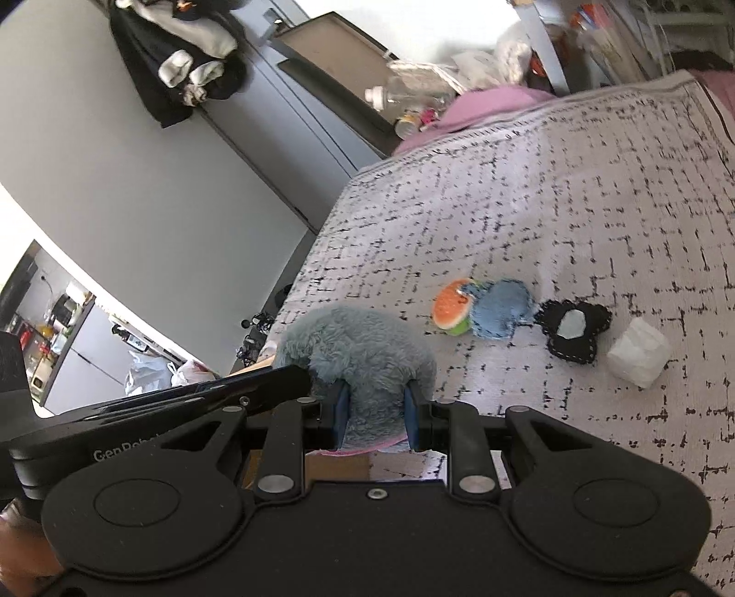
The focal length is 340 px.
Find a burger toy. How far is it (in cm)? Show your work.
Location: (453, 305)
Endpoints: (448, 333), (455, 279)
Apparent span = sqrt((455 - 448)^2 + (333 - 279)^2) = 54 px
Real span: about 5.7 cm
Depth = focal length * real span / apparent span = 340 * 5.7 / 54 = 35.9 cm
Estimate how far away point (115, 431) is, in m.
0.078
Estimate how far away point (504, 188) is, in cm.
43.9
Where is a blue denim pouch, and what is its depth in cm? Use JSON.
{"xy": [500, 310], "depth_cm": 30.0}
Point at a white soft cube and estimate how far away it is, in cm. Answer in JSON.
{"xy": [638, 353], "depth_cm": 18.8}
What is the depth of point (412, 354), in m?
0.142
